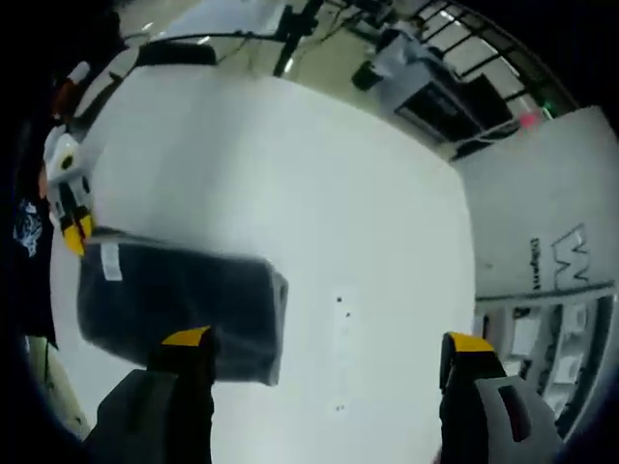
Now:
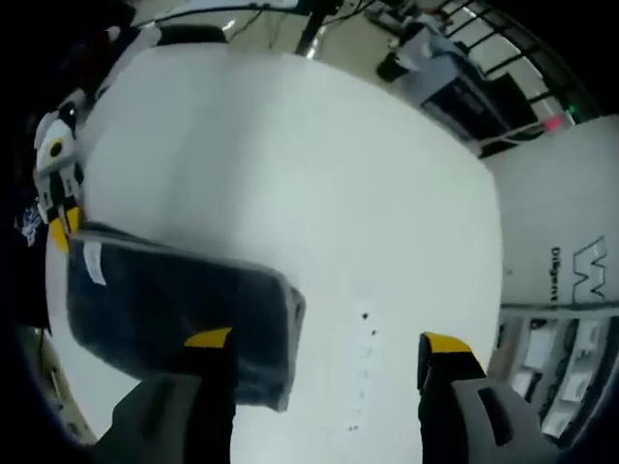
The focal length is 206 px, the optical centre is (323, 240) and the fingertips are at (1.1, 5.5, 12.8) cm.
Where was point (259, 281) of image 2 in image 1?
[247, 265]
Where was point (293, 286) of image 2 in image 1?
[276, 271]
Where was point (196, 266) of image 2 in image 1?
[200, 259]
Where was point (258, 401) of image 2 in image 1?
[250, 377]
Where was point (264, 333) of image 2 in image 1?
[254, 312]
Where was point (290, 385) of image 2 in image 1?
[279, 359]
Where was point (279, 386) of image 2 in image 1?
[269, 360]
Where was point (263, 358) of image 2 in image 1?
[254, 334]
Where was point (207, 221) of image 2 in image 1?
[200, 221]
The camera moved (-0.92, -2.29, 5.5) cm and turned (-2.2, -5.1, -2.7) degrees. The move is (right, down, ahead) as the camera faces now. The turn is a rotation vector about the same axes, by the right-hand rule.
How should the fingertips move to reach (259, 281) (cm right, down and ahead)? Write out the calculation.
Same point in image 1: (247, 265)
Lens distortion: small
Without the rotation = (247, 265) rotated by (2.2, 5.1, 2.7) degrees = (267, 253)
Parallax in y = 253 - 281 = -28 px
Pixels from centre = 253 - 240 = 13 px
Depth = (focal length · move down - pixels from centre · move ahead) / parallax = (206 · (-2.29) - 13 · 5.5) / (-28) = (-471.74 - 71.5) / (-28) = -543.24 / (-28) = 19.4 cm
Right of the camera ≈ -6.3 cm
Down from the camera ≈ 4.1 cm
From the fingertips = (right, down, depth) - fingertips = (-6.3, 4.1, 19.4) - (1.1, 5.5, 12.8) = (-7.4, -1.4, 6.6) cm
If I closed now, would that point be between the fingertips? no
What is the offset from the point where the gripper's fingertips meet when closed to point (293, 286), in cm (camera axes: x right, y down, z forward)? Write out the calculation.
Same point in image 1: (276, 271)
Lens distortion: small
Without the rotation = (276, 271) rotated by (2.2, 5.1, 2.7) degrees = (294, 261)
Parallax in y = 261 - 286 = -25 px
Pixels from centre = 261 - 240 = 21 px
Depth = (focal length · move down - pixels from centre · move ahead) / parallax = (206 · (-2.29) - 21 · 5.5) / (-25) = (-471.74 - 115.5) / (-25) = -587.24 / (-25) = 23.5 cm
Right of the camera ≈ -3.5 cm
Down from the camera ≈ 5.4 cm
From the fingertips = (right, down, depth) - fingertips = (-3.5, 5.4, 23.5) - (1.1, 5.5, 12.8) = (-4.6, -0.1, 10.7) cm
If I closed now, would that point be between the fingertips? no
